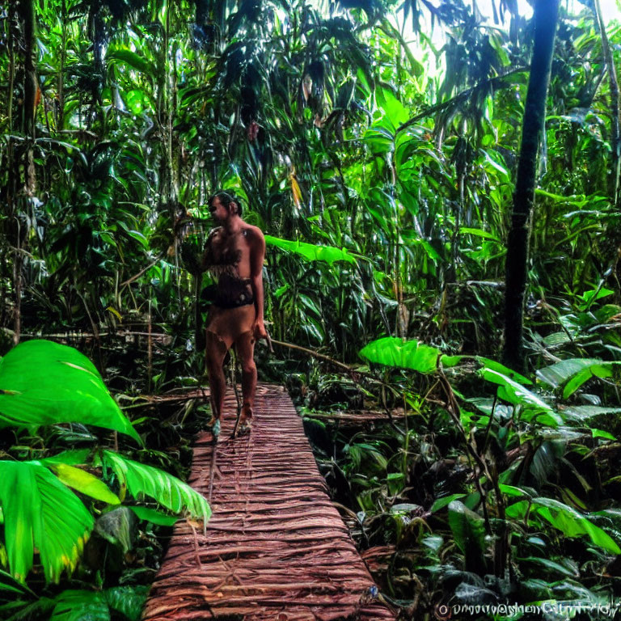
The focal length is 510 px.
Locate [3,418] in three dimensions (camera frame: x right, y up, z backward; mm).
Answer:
(-762, -268, -1264)

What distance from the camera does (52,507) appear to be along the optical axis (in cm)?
109

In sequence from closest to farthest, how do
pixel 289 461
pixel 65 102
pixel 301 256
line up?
1. pixel 289 461
2. pixel 301 256
3. pixel 65 102

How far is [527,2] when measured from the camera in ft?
8.63

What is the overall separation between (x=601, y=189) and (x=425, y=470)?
3.87 m

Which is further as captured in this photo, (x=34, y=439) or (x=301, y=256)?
(x=301, y=256)

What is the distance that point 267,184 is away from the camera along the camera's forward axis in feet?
15.0

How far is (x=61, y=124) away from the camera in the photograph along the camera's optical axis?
495cm

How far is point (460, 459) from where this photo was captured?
3.16 meters

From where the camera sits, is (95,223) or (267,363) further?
(267,363)

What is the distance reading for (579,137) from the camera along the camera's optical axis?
4.54 meters

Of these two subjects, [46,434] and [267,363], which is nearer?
[46,434]

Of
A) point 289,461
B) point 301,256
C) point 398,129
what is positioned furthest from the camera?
point 301,256

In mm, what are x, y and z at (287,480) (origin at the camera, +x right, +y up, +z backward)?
(-110, -815, -2438)

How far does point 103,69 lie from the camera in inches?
157

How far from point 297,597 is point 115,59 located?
159 inches

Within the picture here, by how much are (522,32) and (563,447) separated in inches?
93.4

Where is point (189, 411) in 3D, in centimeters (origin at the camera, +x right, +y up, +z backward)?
(-99, -83, -416)

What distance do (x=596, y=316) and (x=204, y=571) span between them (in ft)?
9.97

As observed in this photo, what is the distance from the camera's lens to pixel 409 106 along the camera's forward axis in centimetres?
639

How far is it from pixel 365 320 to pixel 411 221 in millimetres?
1273

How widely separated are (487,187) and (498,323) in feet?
4.31

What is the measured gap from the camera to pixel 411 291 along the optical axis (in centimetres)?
578
